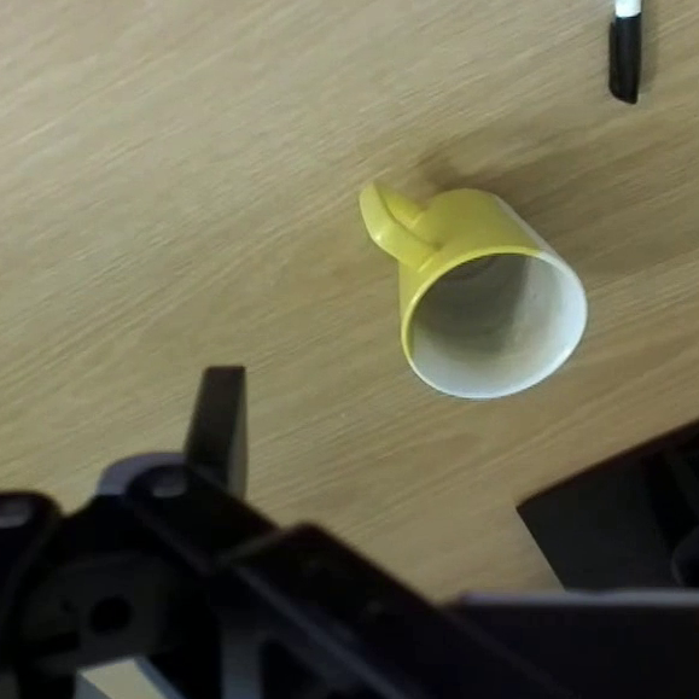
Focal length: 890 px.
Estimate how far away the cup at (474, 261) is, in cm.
51.2
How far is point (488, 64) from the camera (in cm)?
50.1
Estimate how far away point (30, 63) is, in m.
0.478
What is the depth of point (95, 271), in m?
0.550
